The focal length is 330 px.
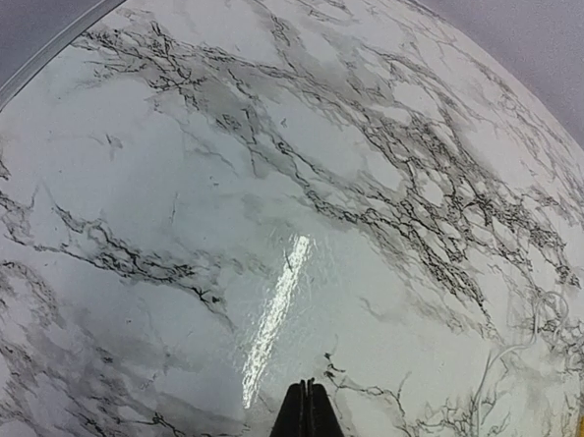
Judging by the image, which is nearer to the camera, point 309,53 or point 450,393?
point 450,393

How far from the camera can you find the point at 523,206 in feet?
0.922

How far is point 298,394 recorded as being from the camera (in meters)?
0.083

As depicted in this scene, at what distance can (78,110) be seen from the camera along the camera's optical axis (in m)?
0.168

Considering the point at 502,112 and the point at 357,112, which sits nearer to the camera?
the point at 357,112

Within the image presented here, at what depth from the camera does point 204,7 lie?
0.235 m

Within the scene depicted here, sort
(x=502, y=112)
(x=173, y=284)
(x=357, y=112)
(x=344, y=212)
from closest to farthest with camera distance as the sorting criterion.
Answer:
(x=173, y=284) → (x=344, y=212) → (x=357, y=112) → (x=502, y=112)

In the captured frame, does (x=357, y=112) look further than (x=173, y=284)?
Yes

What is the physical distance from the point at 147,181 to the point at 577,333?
42.2 centimetres

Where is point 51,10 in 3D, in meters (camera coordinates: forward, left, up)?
(0.184, 0.196, 0.169)

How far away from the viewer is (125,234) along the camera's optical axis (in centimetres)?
15.5

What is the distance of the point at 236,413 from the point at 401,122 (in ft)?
0.783

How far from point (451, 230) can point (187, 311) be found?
19.1 cm

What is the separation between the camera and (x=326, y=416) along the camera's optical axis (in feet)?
0.231

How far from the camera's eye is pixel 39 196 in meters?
0.144

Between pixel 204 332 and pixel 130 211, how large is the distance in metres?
0.073

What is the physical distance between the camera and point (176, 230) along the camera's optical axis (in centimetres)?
16.5

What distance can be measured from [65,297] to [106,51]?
167 mm

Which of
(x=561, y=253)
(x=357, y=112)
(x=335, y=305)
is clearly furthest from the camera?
(x=561, y=253)

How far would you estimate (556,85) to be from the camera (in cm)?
41.1

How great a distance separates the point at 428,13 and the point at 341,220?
14.84 inches

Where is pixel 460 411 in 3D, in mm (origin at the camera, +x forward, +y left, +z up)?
(176, -112, -129)

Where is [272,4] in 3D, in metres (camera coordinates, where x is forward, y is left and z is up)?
(0.264, 0.019, 0.198)
